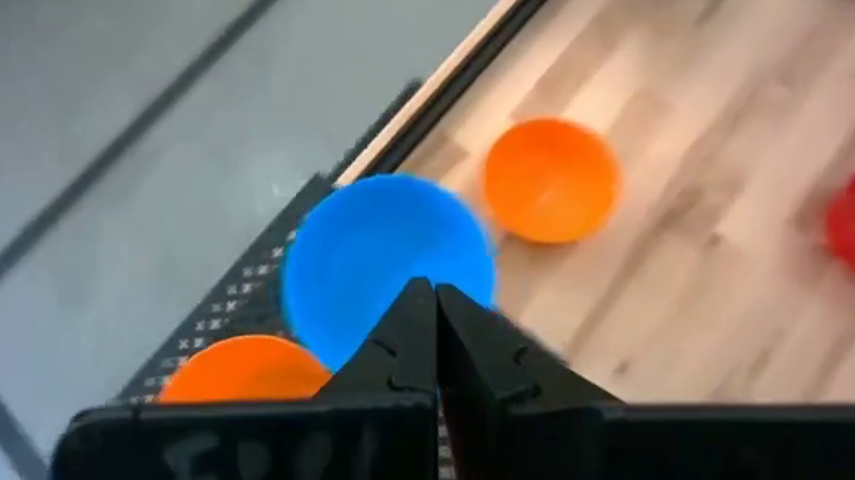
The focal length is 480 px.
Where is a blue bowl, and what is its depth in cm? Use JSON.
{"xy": [393, 231], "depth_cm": 31.7}
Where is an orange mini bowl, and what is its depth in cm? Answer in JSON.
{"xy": [550, 171], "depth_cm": 46.7}
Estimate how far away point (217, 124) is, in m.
1.565
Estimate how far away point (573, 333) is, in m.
0.424
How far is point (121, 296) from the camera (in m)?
1.413
